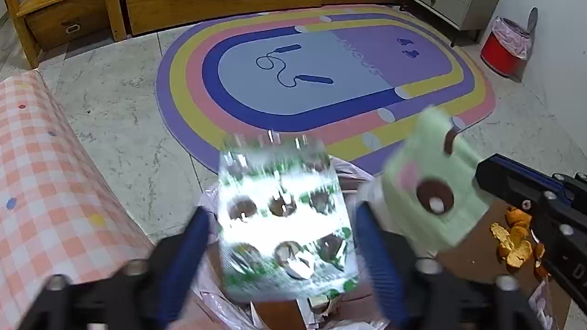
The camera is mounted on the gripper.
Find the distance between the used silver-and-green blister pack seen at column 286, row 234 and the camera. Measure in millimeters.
109
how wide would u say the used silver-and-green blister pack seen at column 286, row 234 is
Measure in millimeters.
53
